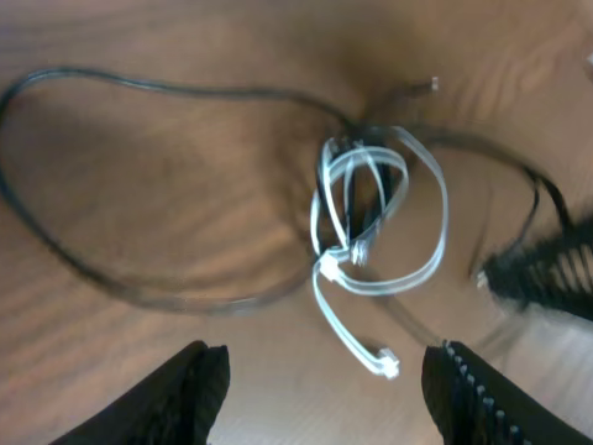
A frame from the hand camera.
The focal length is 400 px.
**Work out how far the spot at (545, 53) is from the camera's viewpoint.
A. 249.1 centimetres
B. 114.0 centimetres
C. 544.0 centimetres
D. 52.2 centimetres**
D

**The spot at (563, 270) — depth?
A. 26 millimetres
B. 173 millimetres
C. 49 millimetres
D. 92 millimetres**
B

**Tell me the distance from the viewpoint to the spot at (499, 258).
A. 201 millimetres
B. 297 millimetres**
A

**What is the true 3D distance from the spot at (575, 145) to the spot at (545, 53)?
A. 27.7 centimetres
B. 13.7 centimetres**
B

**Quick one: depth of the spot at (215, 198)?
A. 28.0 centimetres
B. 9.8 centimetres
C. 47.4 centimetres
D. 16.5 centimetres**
A

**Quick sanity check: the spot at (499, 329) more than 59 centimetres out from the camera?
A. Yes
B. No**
B

